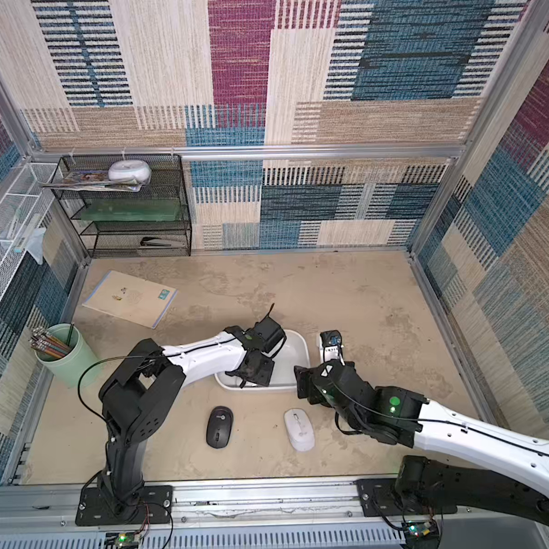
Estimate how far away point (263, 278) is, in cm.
116.4
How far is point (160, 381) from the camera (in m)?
0.495
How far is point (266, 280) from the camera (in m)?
1.157
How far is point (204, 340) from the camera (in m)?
0.624
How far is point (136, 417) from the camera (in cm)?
49.0
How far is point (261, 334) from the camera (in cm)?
74.7
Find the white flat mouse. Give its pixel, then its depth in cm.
(299, 428), 82.2 cm
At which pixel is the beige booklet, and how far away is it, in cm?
(131, 298), 110.2 cm
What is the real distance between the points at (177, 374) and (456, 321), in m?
0.937
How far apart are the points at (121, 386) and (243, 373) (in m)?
0.340
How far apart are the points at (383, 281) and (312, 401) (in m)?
0.613
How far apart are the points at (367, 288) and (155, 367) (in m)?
0.810
